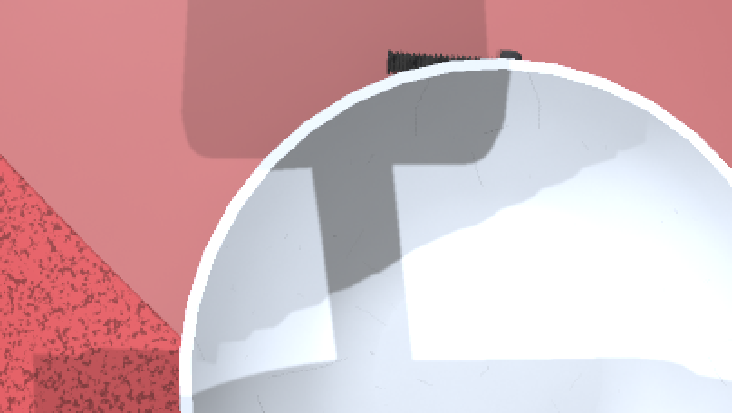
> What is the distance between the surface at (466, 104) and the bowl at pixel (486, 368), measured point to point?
about 7.2cm
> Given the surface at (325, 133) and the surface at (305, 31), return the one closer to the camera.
the surface at (325, 133)
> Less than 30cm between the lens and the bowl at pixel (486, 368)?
yep
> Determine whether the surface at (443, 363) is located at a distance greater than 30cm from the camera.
nope
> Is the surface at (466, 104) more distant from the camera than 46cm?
nope
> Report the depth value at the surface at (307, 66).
about 23.8cm
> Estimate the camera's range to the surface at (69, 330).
about 22.4cm
